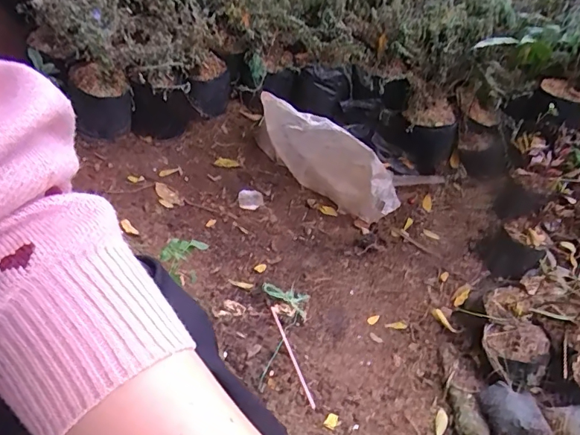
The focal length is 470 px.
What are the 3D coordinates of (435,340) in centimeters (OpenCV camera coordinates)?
(31.6, 26.8, 102.5)

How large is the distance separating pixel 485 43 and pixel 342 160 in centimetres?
50.5

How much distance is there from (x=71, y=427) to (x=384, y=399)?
0.797 m

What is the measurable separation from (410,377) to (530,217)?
466 mm

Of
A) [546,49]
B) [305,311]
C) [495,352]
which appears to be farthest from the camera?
[546,49]

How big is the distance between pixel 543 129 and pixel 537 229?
300 millimetres

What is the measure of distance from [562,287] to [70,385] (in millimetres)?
985

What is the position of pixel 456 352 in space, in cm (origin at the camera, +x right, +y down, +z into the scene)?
(35.2, 28.6, 99.6)

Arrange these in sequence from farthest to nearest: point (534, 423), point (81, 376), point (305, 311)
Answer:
point (305, 311) → point (534, 423) → point (81, 376)

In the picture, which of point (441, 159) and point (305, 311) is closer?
point (305, 311)

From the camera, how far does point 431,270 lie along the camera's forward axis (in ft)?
3.862

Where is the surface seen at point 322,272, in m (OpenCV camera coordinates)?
(0.079, 0.133, 1.140)

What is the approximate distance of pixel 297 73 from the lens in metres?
1.445

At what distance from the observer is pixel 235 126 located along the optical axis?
147.5cm

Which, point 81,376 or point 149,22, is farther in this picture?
point 149,22

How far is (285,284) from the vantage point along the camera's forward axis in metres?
1.089

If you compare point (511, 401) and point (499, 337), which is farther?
point (499, 337)

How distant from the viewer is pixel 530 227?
1.082 metres

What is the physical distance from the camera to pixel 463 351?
988 millimetres

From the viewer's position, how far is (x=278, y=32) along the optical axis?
1.390 m

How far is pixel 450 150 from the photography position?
1362mm

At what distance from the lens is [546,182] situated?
44.89 inches

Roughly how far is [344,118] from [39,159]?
4.242ft
